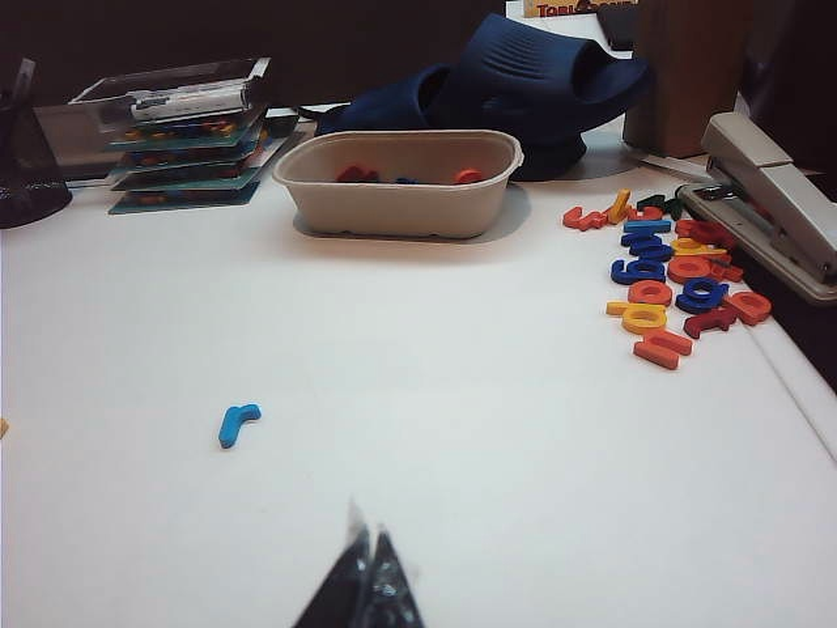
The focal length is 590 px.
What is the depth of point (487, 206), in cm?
41.9
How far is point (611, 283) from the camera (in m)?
0.379
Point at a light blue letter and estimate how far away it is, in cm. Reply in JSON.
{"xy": [237, 421], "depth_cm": 29.8}
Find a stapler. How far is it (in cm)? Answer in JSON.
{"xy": [773, 198], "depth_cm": 36.4}
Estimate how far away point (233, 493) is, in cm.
26.7
